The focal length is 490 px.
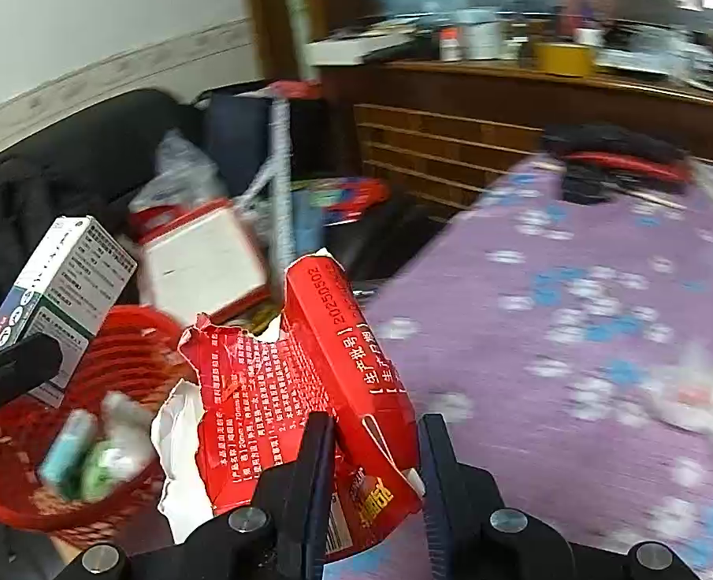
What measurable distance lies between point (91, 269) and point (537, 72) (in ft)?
2.714

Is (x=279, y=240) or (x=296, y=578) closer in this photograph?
(x=296, y=578)

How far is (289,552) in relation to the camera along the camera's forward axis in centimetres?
7.1

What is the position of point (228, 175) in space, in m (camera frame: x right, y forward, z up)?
(-0.309, 1.120, 0.277)

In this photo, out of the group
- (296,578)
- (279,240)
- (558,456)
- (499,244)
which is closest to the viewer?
(296,578)

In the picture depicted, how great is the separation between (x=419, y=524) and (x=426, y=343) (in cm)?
14.4

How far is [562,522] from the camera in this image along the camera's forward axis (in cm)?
21.6

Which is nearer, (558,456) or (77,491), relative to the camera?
(558,456)

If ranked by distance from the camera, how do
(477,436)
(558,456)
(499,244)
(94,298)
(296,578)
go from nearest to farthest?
(296,578), (94,298), (558,456), (477,436), (499,244)

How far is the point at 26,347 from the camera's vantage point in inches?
5.91

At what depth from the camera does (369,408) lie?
0.373ft

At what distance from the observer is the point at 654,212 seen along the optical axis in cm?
46.5

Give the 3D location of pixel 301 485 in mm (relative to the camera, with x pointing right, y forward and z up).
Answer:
(-11, 88, -38)

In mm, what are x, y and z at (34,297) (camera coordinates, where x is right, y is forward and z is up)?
(-129, 163, -2)

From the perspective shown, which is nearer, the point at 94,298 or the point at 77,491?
the point at 94,298

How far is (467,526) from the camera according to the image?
0.075 metres

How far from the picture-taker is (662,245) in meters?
0.409

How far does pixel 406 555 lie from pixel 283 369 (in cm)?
14.0

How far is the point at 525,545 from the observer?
68 mm

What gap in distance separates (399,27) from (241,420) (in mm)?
1129

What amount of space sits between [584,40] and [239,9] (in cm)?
118.1

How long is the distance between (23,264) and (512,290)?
0.813m

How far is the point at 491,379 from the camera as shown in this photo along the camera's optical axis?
311 millimetres
